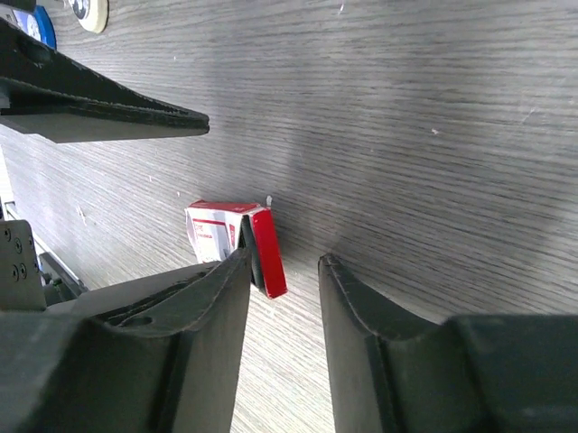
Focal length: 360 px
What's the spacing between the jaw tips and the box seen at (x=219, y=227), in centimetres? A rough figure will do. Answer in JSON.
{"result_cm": 4}

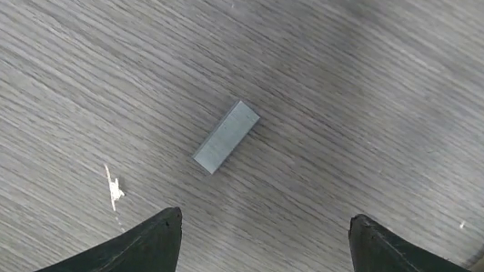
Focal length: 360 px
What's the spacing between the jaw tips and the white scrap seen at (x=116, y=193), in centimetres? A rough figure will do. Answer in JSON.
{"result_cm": 8}

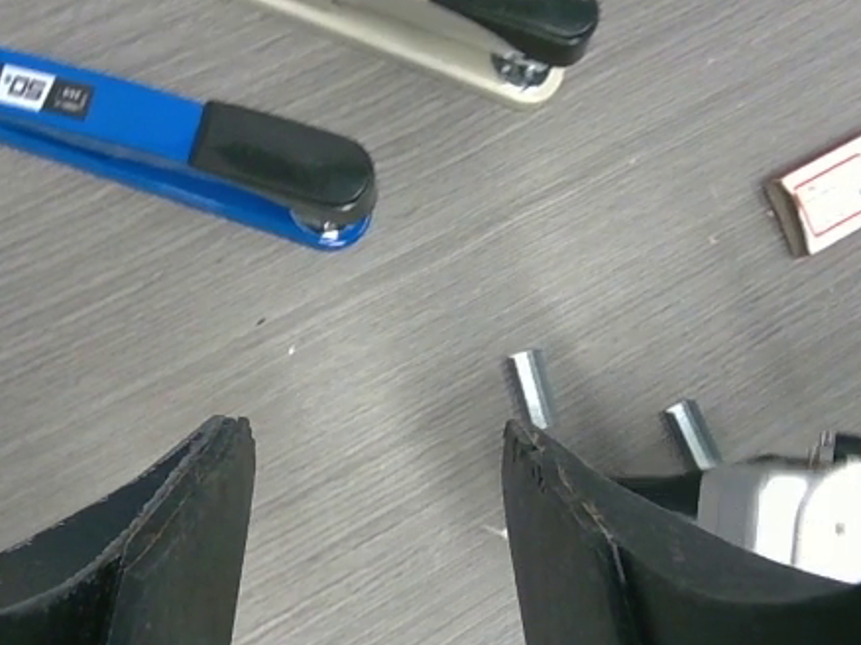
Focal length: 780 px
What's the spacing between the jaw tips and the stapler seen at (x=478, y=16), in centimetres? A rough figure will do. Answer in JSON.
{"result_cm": 20}

